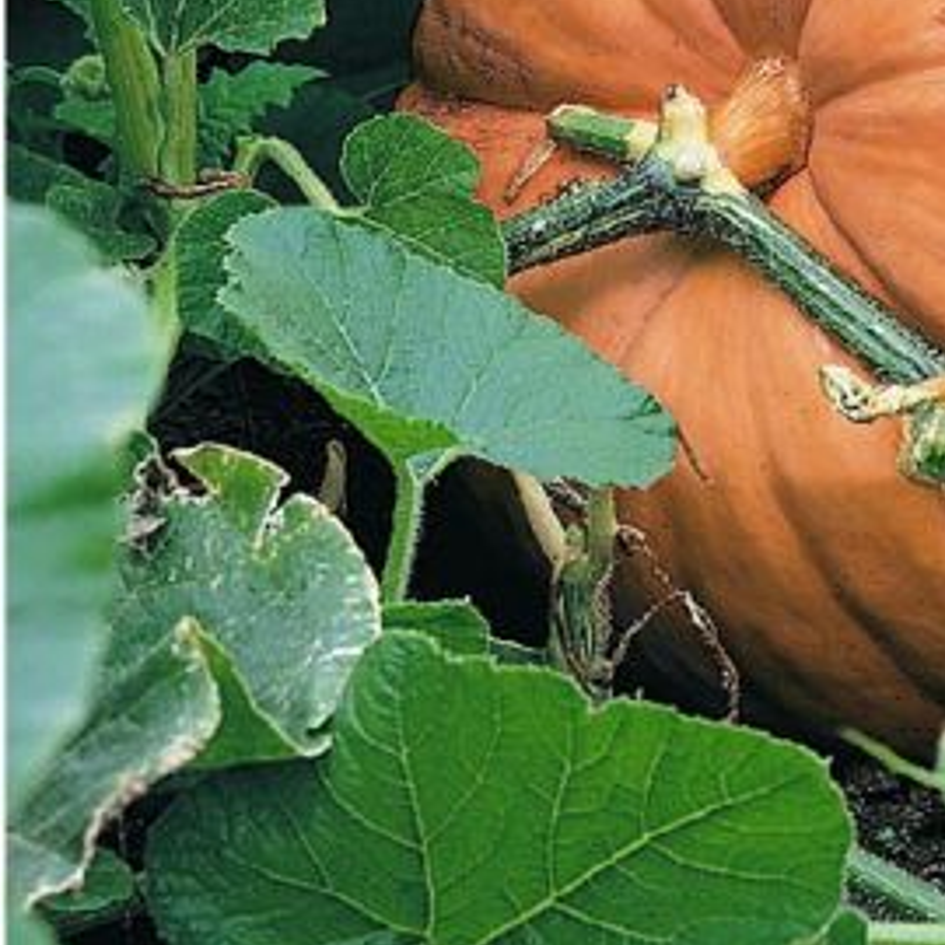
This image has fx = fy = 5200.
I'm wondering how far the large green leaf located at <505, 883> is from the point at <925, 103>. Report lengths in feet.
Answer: about 1.6 ft
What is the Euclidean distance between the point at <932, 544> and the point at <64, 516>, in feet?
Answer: about 2.7 ft
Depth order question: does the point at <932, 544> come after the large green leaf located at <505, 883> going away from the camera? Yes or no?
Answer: yes
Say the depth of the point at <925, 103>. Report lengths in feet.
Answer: about 7.2 ft
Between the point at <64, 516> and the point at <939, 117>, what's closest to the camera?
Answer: the point at <64, 516>
